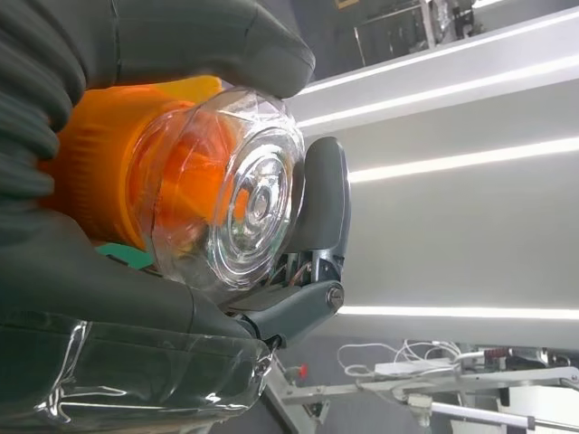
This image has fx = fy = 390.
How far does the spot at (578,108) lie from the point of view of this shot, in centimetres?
94.9 centimetres from the camera.
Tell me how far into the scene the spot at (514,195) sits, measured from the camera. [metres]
Around 1.099 metres.
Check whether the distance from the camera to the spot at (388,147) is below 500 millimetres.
no
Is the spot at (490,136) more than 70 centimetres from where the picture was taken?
yes
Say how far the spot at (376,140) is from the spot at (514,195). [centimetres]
It's about 43.8 centimetres.
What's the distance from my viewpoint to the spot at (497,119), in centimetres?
It's roughly 104.1 centimetres from the lens.
